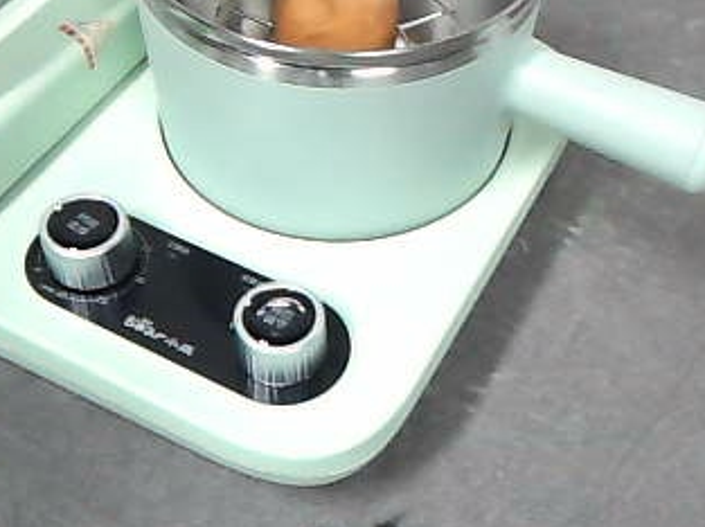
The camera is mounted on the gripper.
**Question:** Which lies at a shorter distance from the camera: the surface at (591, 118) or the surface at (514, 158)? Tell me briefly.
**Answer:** The surface at (591, 118), by the look of it.

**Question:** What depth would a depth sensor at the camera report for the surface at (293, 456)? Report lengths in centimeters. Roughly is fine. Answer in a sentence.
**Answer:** The depth is 35 cm.

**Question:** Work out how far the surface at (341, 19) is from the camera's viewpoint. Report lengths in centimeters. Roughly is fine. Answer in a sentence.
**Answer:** It's about 38 cm away.

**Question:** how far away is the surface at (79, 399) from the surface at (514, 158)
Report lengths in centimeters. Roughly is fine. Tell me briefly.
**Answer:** ~21 cm

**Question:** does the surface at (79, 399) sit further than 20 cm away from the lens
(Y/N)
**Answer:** Y.

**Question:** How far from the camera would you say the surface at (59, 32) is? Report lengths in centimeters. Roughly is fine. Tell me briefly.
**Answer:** Somewhere near 43 cm.

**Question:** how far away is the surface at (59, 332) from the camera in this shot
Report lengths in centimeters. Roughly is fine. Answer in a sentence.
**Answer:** I'd say 37 cm.

